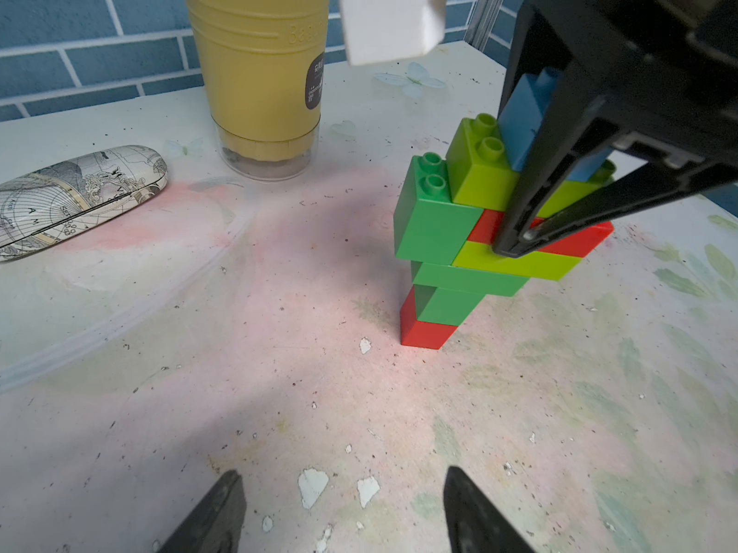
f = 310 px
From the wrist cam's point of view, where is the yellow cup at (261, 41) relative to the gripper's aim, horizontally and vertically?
left: 6 centimetres, up: 14 centimetres
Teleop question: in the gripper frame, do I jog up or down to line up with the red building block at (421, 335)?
down
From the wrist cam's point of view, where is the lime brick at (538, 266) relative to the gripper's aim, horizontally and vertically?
right: 9 centimetres, up: 3 centimetres
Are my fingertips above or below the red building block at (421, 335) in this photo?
below
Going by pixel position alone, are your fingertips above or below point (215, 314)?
below
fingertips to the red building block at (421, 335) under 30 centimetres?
yes
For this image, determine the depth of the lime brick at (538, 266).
15 centimetres
